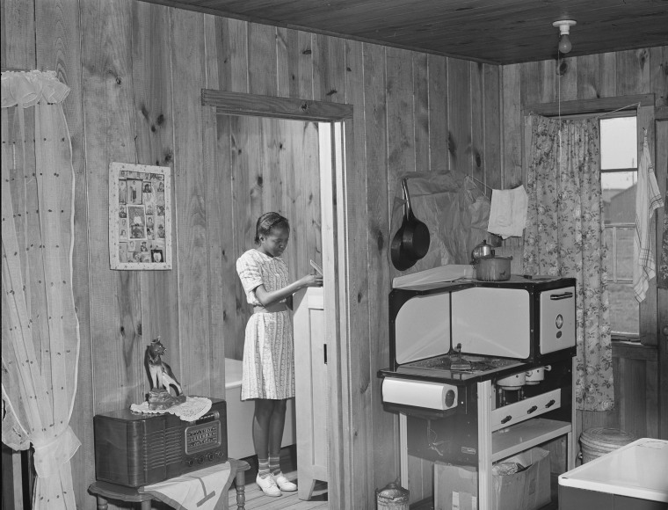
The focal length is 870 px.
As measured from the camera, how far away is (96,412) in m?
3.06

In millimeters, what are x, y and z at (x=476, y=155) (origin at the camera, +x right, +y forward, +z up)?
(810, 4953, 566)

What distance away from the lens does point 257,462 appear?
5.26m

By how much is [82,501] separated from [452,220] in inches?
97.3

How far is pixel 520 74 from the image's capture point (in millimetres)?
5062

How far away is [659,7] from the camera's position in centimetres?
366

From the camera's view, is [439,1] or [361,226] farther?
[361,226]

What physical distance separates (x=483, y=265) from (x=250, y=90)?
1550 millimetres

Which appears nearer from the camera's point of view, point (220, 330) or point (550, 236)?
point (220, 330)

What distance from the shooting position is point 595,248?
4832mm

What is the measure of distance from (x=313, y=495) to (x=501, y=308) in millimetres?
1437

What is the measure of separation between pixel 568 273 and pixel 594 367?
537mm

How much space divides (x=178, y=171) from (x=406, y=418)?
1.70 metres

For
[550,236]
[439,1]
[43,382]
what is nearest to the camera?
[43,382]

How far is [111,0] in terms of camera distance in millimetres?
3098

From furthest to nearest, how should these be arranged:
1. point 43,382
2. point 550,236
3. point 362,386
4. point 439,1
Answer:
point 550,236, point 362,386, point 439,1, point 43,382

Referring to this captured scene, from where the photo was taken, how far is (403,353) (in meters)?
4.18

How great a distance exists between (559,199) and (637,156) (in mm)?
471

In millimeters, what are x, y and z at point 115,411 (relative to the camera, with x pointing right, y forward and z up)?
(-775, 3100, -554)

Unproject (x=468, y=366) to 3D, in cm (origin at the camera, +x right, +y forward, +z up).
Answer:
(62, 404, -51)

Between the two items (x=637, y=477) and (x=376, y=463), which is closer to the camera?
(x=637, y=477)

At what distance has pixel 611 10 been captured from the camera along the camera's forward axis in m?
3.69

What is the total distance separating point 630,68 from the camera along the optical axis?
15.4ft
